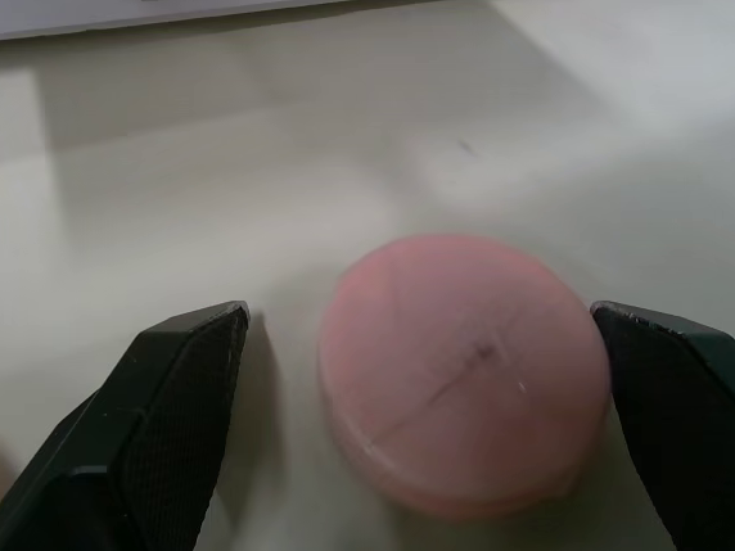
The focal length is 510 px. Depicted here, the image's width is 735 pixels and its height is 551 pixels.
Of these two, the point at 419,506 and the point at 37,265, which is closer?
the point at 419,506

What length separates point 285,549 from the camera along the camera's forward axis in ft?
0.27

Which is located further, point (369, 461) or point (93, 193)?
point (93, 193)

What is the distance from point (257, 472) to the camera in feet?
0.29

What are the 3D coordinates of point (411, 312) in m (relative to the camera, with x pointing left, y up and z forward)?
(-0.008, -0.006, 0.088)

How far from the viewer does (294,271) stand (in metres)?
0.11

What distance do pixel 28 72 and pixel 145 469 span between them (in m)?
0.14

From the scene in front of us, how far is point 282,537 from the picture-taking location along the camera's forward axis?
82 mm

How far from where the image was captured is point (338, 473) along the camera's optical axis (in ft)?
0.29

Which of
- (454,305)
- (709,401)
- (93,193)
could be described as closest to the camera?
(709,401)

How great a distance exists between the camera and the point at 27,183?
0.12m

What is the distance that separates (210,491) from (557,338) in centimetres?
6.2

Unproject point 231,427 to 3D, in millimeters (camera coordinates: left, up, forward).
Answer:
(25, -27, 91)

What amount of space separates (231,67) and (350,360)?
0.367 ft

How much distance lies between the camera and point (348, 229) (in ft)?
0.40

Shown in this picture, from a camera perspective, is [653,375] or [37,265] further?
[37,265]

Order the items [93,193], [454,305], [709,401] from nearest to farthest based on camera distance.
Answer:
[709,401] < [454,305] < [93,193]

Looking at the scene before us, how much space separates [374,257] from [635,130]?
0.379 ft

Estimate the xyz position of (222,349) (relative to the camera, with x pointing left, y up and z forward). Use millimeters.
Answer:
(23, -12, 80)

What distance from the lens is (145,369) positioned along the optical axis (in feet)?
0.22

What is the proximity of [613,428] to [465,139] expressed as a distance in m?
0.09

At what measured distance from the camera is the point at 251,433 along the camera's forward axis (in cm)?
9.1

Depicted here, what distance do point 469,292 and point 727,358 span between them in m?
0.04
